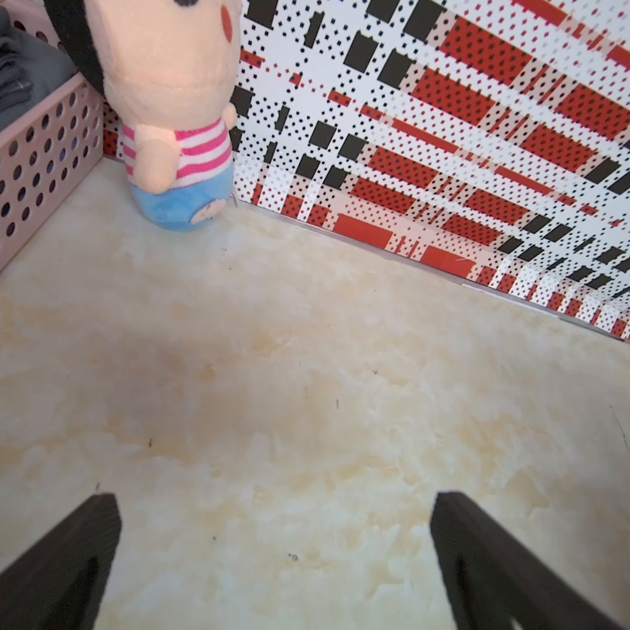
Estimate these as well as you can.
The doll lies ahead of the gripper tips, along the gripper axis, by 15.7 centimetres.
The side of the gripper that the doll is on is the left.
